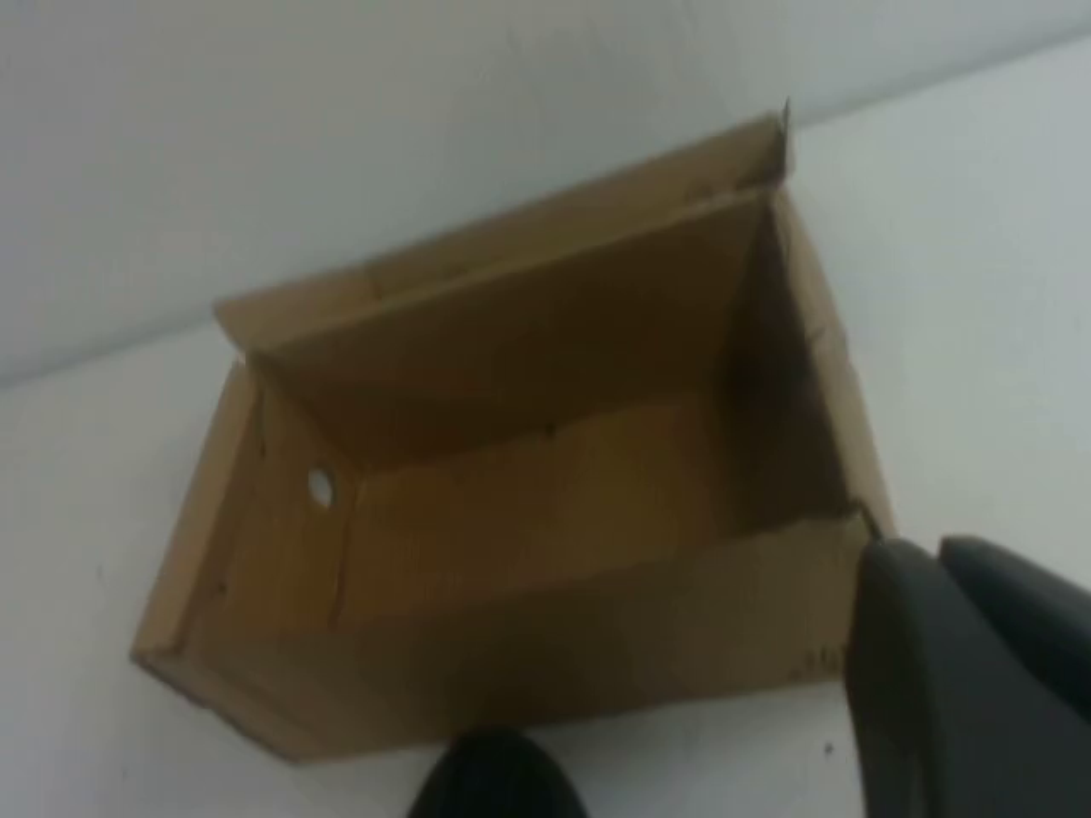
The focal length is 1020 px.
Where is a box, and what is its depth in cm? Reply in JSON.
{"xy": [539, 469], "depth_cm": 61.3}
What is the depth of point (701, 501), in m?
0.54
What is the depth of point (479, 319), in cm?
56.9
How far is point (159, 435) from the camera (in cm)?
83.3
